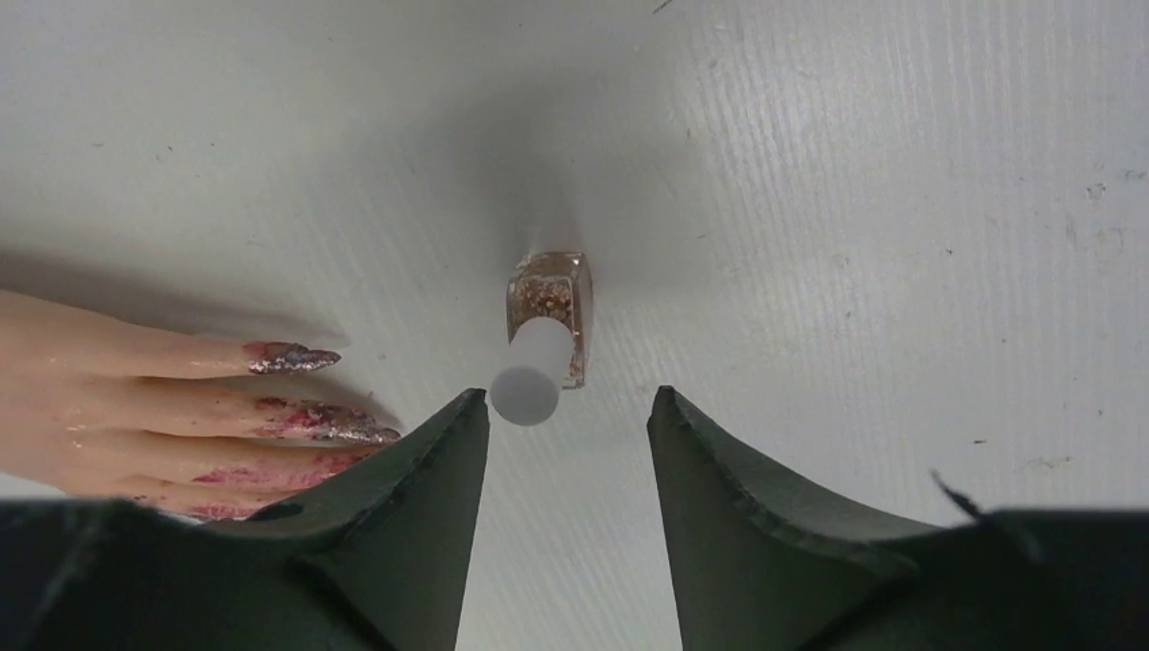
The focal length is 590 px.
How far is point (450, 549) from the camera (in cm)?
10.5
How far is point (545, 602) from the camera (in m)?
0.249
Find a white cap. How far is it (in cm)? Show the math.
Position in the image: (529, 380)
Edges: (509, 359), (562, 384)
Size in pixels = √((562 - 509)² + (384 - 359)²) = 59 px
Real size ≈ 1.3 cm
Depth = focal length × real size / size in pixels = 590 × 1.3 / 59 = 13.0 cm
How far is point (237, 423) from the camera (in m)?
0.190
